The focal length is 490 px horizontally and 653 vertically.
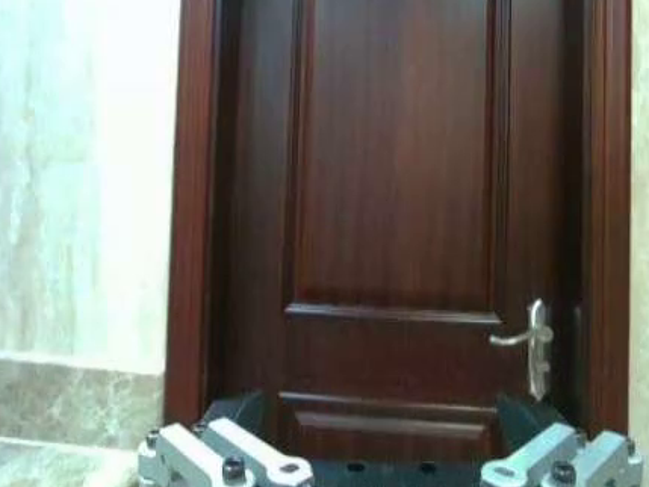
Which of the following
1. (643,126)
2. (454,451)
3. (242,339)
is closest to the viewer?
(643,126)

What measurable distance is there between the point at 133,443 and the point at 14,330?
0.291 m

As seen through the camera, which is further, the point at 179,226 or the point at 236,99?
the point at 236,99

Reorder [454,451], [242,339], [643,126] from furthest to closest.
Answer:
1. [242,339]
2. [454,451]
3. [643,126]

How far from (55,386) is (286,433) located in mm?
429

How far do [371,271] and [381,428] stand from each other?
23.0 cm

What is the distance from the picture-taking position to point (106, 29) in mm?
979

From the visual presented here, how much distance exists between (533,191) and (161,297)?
0.723 m

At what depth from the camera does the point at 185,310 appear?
90.4 centimetres

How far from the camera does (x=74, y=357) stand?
93.5cm

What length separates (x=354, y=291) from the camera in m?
0.968

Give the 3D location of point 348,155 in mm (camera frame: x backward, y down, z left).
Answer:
(-982, -132, -50)

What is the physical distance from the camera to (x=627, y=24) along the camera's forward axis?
0.811m

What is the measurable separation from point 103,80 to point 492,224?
0.782 meters

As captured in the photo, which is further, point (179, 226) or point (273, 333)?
point (273, 333)

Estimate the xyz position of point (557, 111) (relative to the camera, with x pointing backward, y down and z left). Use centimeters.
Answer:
(-92.6, -19.4, -45.5)

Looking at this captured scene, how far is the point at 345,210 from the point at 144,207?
38.2 centimetres

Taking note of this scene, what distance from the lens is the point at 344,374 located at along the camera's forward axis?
962 mm

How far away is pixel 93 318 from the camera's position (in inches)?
36.90

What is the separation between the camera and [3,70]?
100.1 cm

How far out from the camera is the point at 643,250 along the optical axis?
2.649 ft

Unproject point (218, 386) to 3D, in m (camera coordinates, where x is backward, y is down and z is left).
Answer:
(-0.961, 0.208, 0.203)
